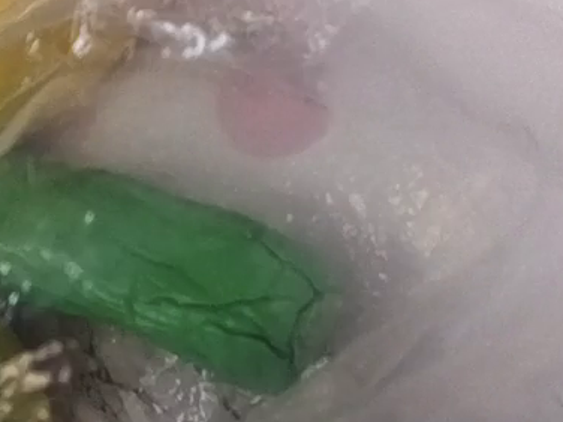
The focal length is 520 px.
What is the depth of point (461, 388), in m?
0.102
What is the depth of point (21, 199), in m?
0.098
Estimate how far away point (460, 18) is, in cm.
10.1
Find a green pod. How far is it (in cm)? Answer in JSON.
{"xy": [102, 247], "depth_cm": 9.6}
